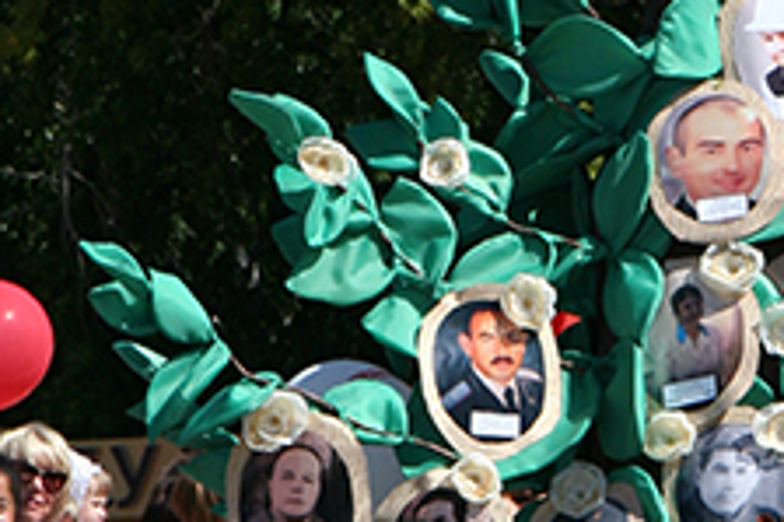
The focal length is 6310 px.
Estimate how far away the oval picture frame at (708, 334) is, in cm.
1084.4
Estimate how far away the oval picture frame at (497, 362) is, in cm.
1078.9
